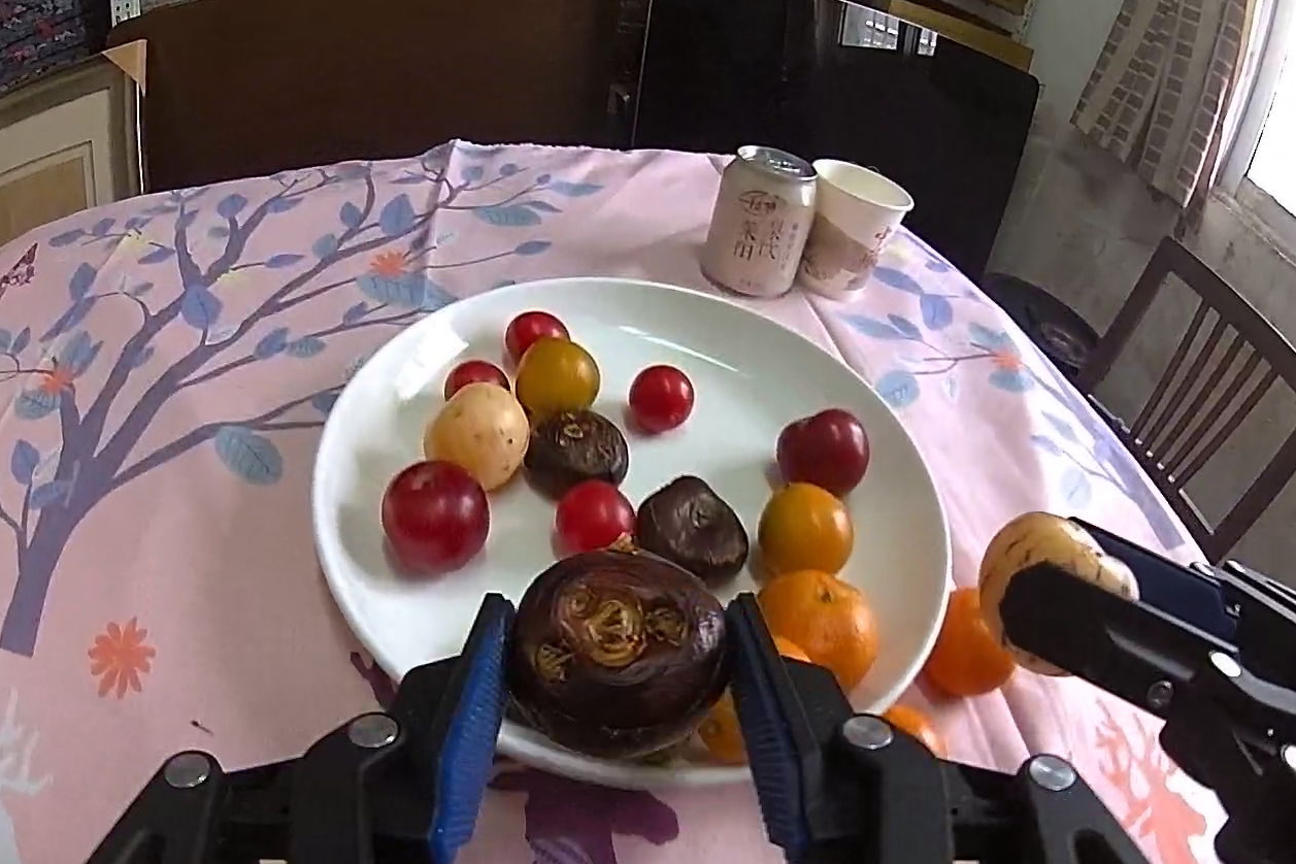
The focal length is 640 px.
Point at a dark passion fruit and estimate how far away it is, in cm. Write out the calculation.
Pixel: (617, 635)
Endpoints: (512, 654), (721, 654)
Size in pixels = 721 - 512 = 209 px
Real size ≈ 3.7 cm
Distance from the camera = focal length · real size / size in pixels = 640 · 3.7 / 209 = 11.3 cm
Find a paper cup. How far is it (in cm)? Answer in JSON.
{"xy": [863, 207], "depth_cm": 36.2}
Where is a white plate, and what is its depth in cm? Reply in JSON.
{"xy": [755, 375], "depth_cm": 32.4}
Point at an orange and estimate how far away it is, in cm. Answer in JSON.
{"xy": [811, 607], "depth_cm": 18.9}
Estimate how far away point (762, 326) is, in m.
0.327
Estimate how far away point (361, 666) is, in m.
0.199
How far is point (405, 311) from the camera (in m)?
0.345
